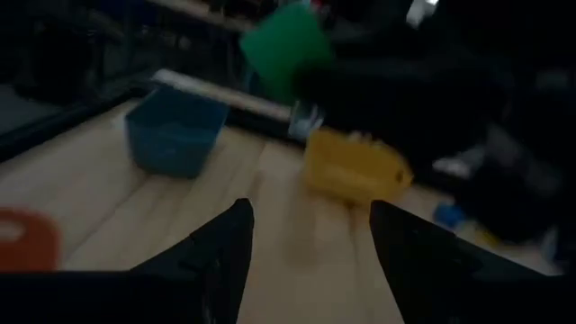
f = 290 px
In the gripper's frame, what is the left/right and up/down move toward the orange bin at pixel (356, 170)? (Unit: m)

Move the gripper 0.097 metres to the right and 0.115 metres down.

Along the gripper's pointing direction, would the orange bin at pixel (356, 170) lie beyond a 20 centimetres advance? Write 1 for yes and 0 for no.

1

